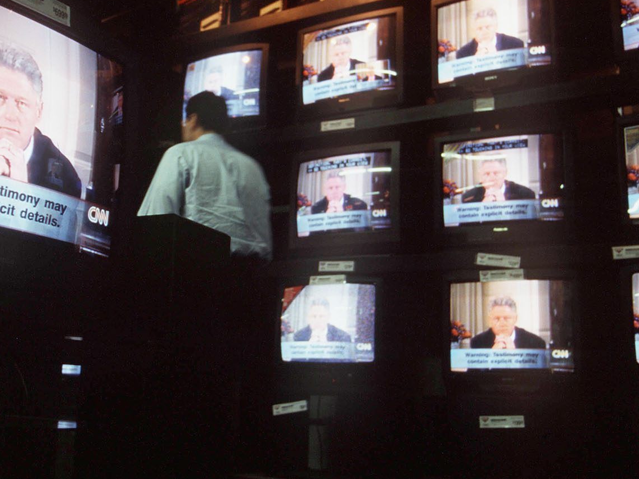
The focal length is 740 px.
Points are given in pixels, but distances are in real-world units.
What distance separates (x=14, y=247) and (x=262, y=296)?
6.84 ft

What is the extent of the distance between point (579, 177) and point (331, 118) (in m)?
1.07

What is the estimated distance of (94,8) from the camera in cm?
425

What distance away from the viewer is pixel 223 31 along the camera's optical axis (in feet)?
11.7

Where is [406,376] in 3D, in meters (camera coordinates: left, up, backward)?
(-0.35, -0.56, -3.06)

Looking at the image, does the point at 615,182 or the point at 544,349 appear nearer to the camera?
the point at 544,349

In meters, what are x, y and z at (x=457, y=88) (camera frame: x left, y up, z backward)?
(-0.55, 0.60, -2.95)

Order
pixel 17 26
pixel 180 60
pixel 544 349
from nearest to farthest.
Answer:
pixel 17 26 < pixel 544 349 < pixel 180 60

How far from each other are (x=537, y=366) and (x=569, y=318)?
20 cm

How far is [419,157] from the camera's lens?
3.30m

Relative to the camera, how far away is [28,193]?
4.37ft

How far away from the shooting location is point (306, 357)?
291 cm

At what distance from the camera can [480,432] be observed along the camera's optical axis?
101 inches

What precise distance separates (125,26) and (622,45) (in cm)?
334

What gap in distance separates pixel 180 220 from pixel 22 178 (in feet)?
1.03

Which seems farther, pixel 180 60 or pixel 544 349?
pixel 180 60

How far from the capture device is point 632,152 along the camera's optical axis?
8.53ft

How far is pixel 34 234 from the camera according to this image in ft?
4.39

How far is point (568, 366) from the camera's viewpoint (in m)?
2.54

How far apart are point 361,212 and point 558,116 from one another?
2.96 feet

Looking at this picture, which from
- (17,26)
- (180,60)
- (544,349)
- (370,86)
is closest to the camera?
(17,26)

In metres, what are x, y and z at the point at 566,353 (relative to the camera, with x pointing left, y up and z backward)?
(-0.83, -0.38, -2.55)

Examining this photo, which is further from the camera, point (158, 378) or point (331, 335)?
point (331, 335)
